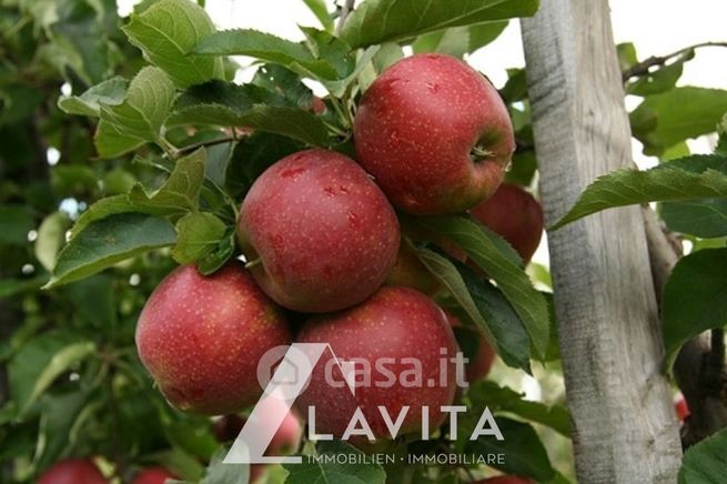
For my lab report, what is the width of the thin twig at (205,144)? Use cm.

0.3 centimeters

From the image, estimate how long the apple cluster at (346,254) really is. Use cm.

21.1 centimeters

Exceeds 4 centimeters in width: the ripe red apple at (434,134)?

yes

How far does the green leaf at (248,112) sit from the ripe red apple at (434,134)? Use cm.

8.8 centimeters

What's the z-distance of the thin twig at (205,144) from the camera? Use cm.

79.2 centimeters

